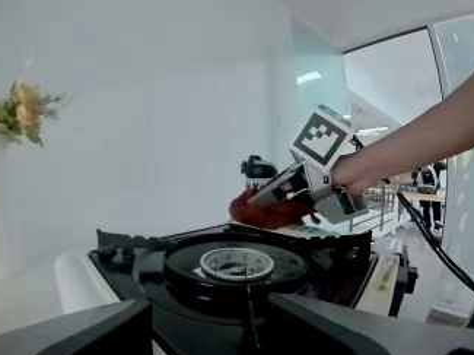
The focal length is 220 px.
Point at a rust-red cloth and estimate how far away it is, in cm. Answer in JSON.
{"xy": [289, 212], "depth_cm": 32.6}
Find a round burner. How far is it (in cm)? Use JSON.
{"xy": [223, 265], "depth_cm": 20.6}
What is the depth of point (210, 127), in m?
1.241
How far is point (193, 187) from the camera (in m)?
1.211
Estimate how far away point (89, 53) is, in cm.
89.3
